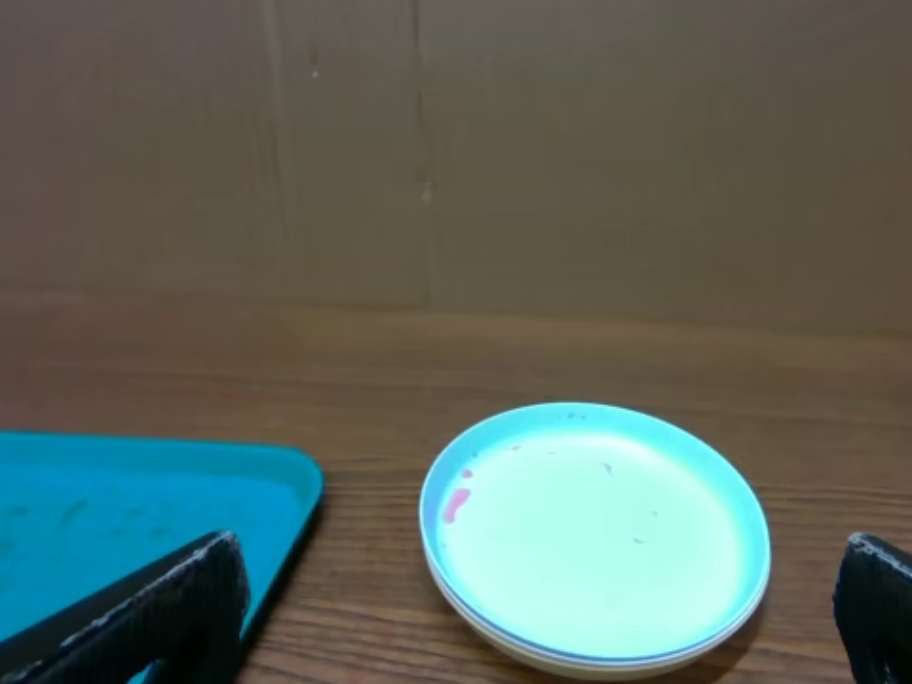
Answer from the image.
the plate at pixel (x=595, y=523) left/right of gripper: Right
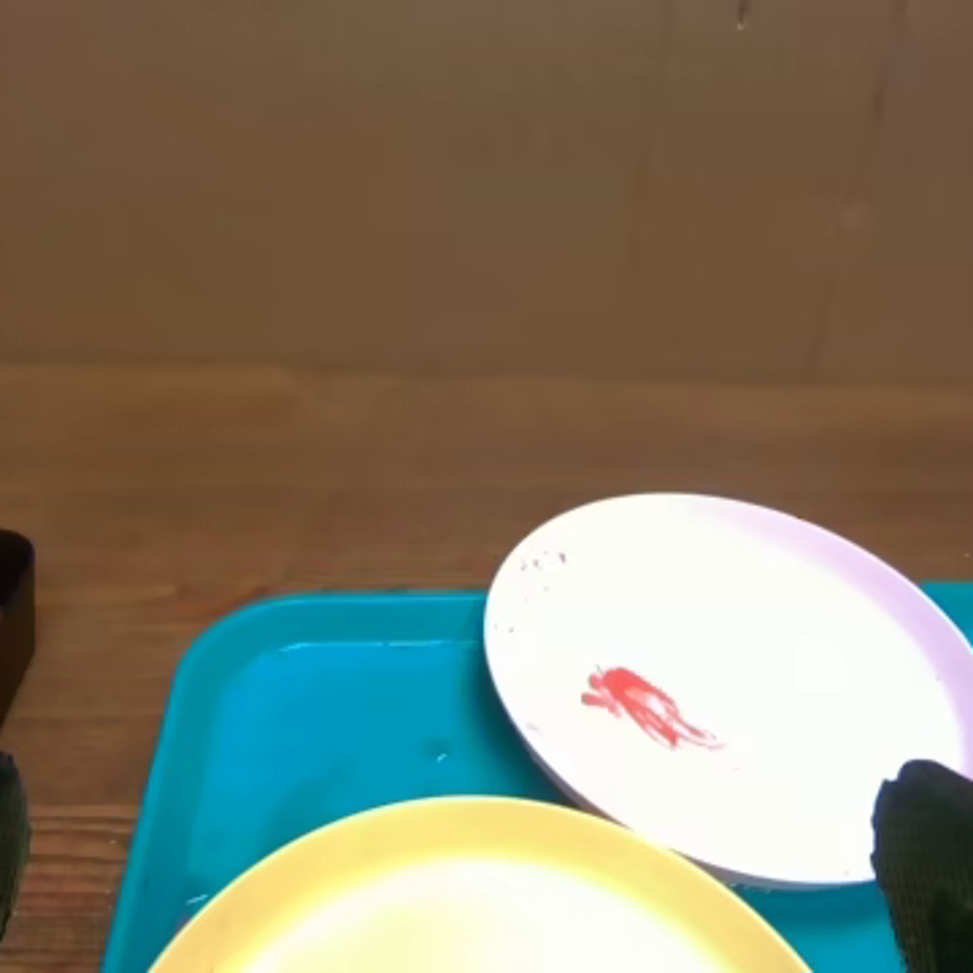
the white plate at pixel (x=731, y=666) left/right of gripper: Right
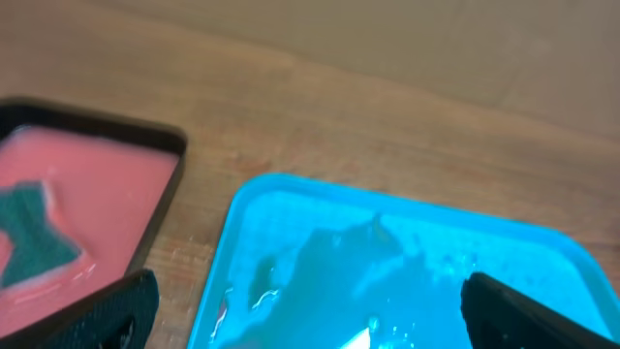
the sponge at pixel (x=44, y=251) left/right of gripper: Left
